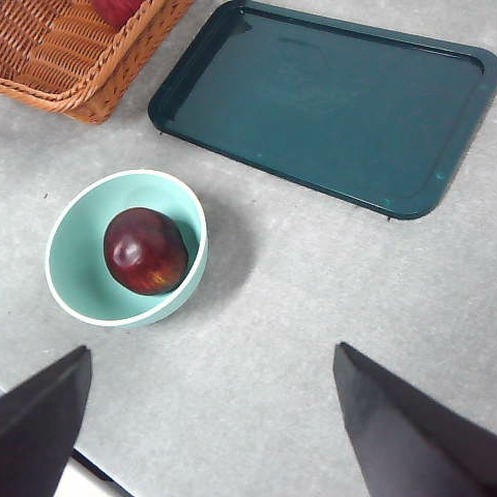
<question>How far apart are the fingertips and the plum at (144, 250)?
a) 133 mm
b) 204 mm</question>
<answer>b)</answer>
<question>Figure out whether the tray at (333, 104) lies left or right of the hand.
a) right
b) left</question>
<answer>a)</answer>
<question>Quick one: lateral offset from the jaws to the bowl at (70, 260)?
a) left 107 mm
b) right 107 mm</question>
<answer>a)</answer>
<question>Forward gap along the tool axis between gripper tips and the bowl at (70, 260)?
a) 1348 mm
b) 220 mm
c) 403 mm
d) 737 mm</question>
<answer>b)</answer>
<question>What's the camera depth reading for the tray at (333, 104)?
a) 245 mm
b) 394 mm
c) 152 mm</question>
<answer>b)</answer>
